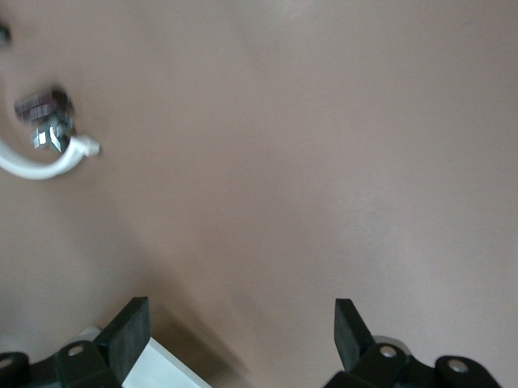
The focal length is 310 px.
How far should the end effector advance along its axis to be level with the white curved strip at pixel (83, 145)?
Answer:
25.4 cm
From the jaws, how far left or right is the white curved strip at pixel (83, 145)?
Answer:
Left by 22.3 cm
